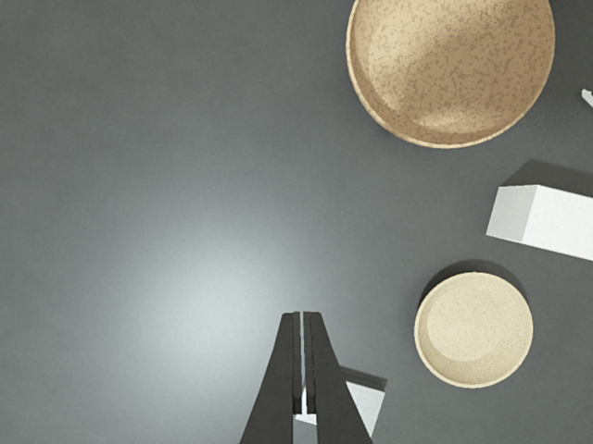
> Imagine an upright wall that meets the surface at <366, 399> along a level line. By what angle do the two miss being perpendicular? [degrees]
0 degrees.
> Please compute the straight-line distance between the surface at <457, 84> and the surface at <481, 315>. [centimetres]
18.1 cm.
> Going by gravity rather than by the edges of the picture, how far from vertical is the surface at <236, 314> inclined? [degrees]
90 degrees.
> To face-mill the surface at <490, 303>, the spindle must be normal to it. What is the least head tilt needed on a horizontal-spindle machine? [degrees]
88 degrees.
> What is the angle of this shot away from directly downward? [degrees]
4 degrees.
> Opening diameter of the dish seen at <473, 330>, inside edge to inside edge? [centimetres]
8.4 cm.
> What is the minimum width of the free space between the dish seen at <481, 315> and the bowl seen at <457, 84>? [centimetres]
9.4 cm.
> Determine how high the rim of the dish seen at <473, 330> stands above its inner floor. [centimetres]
1.5 cm.
